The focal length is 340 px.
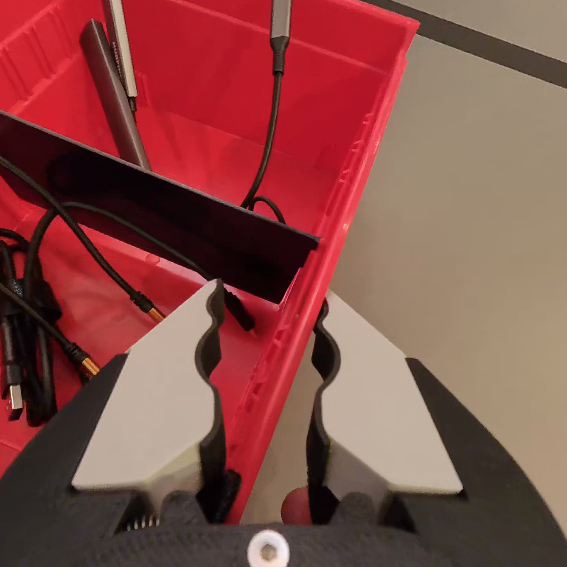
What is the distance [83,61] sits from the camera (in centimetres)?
23.1

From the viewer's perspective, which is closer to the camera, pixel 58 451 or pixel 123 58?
pixel 58 451

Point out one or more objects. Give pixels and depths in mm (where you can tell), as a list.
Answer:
- black divider (141, 211): 174 mm
- bundled black USB cable (14, 335)
- grey table (499, 264): 268 mm
- silver plug (282, 6): 182 mm
- red bin (5, 39): 186 mm
- slim grey hub (115, 97): 212 mm

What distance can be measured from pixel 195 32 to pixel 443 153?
0.219 metres

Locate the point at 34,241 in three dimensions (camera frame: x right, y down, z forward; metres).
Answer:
(-0.127, -0.020, 0.171)

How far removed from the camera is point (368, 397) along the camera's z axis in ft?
0.259

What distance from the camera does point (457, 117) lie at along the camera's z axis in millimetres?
348

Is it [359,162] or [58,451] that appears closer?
[58,451]

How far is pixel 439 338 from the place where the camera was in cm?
23.0

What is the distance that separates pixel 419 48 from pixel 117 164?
0.377 m

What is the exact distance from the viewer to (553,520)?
2.20 inches

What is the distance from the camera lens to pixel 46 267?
0.206 m

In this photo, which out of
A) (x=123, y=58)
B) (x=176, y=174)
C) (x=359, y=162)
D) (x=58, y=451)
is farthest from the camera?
(x=176, y=174)

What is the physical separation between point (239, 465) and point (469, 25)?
1.724 feet

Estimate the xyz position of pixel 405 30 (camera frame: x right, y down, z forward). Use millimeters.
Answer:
(65, -135, 207)

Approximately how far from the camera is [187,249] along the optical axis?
0.609ft

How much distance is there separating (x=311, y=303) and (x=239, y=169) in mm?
185

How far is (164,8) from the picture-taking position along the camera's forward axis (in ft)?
0.774
